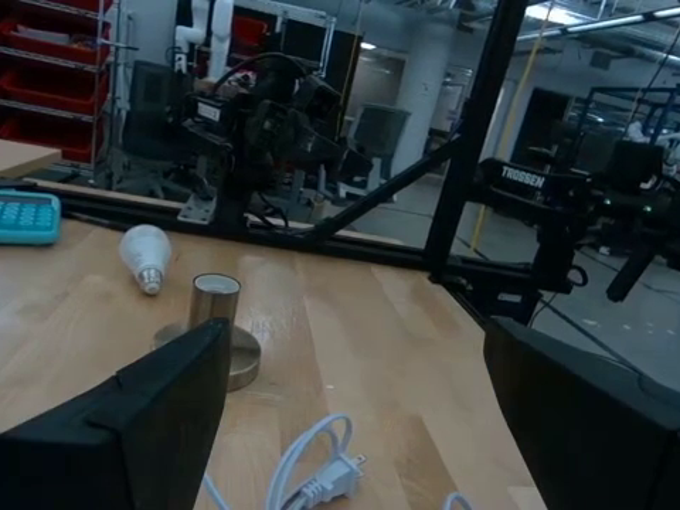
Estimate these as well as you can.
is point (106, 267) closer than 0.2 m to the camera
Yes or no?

No.

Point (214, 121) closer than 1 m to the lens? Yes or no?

Yes.

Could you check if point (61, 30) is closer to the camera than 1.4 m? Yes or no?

No.

